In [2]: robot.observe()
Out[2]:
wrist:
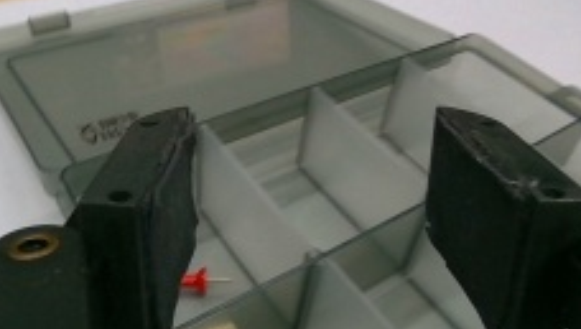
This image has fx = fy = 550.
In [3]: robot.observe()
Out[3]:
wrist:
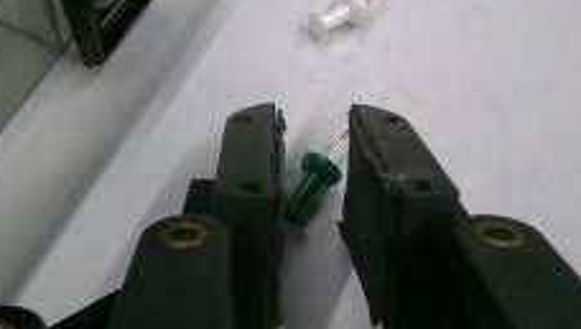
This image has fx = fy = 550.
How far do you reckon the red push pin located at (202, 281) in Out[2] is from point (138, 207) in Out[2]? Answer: 118mm
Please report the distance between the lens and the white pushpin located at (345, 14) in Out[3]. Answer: 131mm
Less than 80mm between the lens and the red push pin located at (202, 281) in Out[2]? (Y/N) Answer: N
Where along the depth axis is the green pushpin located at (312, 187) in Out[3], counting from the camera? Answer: 100mm
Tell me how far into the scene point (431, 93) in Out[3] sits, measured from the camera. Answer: 129mm
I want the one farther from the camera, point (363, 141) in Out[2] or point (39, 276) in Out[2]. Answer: point (363, 141) in Out[2]
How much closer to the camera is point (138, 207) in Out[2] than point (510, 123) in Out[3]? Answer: 56mm
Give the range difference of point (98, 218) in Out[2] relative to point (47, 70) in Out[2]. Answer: -178mm
